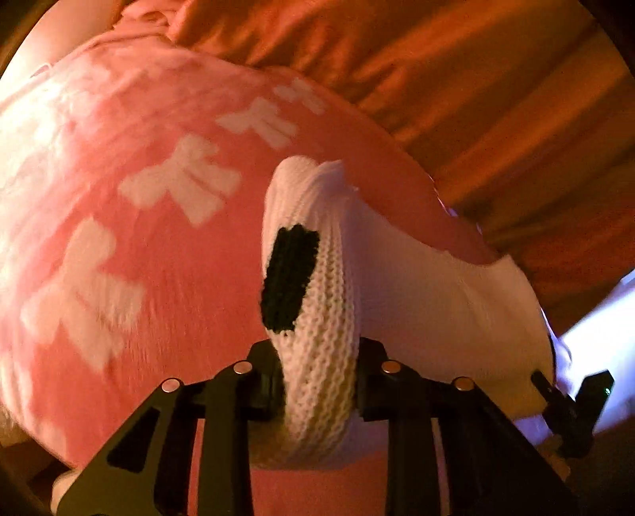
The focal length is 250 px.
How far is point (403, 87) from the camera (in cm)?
33.8
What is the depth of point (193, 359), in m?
0.147
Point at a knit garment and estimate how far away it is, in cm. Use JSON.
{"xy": [309, 303], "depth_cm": 8.7}
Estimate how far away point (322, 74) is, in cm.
35.4
